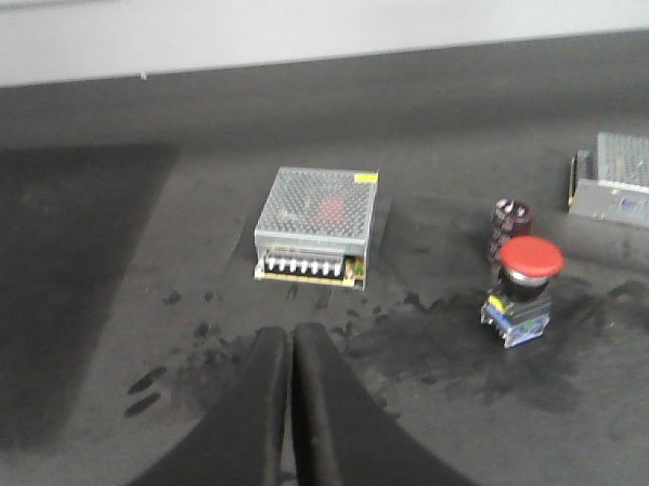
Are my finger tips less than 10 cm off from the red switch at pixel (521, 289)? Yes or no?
no

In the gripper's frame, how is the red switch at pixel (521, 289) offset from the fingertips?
16.0 cm to the right, 10.2 cm down and 22.1 cm forward

